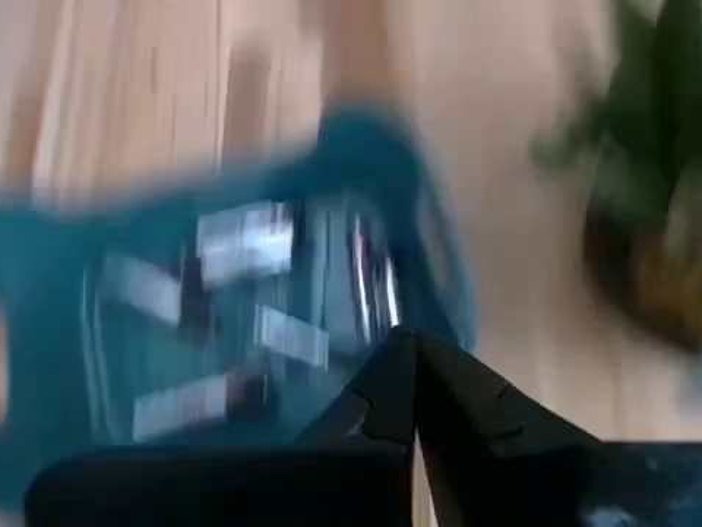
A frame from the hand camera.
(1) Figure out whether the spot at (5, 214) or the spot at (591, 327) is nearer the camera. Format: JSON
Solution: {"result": "spot at (591, 327)"}
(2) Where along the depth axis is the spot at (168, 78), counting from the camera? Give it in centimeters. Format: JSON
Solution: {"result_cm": 23.9}
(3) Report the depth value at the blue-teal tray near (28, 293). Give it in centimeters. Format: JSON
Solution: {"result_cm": 21.0}
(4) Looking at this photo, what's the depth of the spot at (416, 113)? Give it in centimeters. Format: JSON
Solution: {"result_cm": 21.9}
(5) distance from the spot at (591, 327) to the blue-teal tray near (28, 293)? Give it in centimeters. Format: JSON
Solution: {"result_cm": 23.8}
